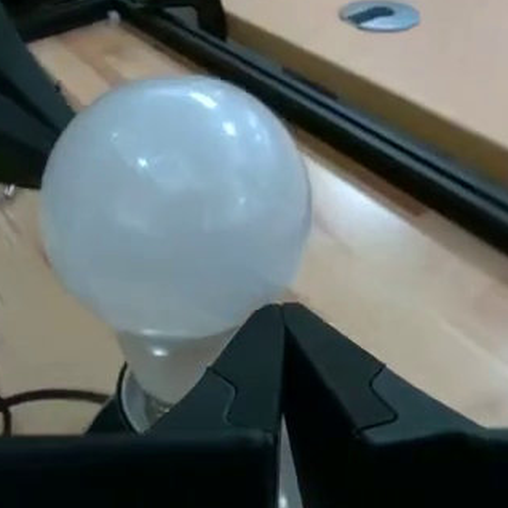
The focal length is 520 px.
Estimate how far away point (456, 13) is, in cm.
48.8
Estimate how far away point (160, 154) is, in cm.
9.9
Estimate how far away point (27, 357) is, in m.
0.243
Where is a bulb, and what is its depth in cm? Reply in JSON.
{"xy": [176, 186], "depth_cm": 9.8}
